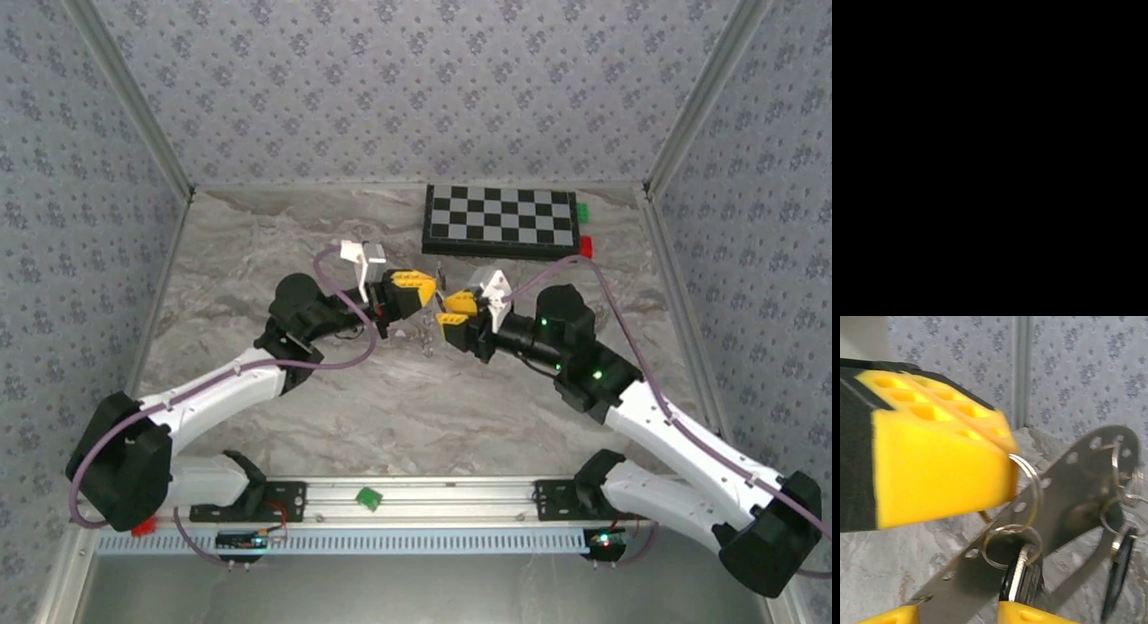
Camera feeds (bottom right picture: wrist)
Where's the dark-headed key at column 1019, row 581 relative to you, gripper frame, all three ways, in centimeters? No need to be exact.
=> right 2, up 1, forward 0
